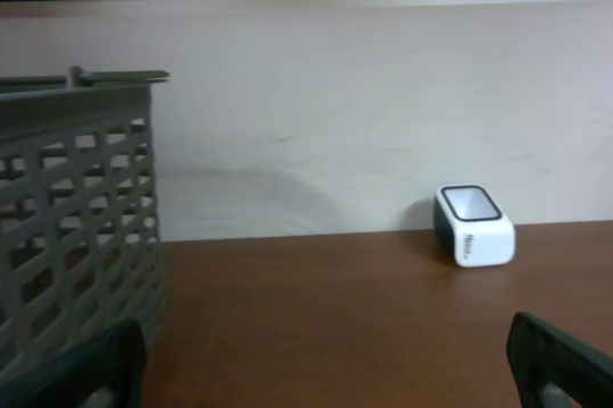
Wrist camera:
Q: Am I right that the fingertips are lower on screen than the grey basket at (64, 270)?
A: yes
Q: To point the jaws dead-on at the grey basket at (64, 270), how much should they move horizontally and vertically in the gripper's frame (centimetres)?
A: left: 16.7 cm and down: 6.6 cm
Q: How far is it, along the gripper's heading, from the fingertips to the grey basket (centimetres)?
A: about 11.7 cm
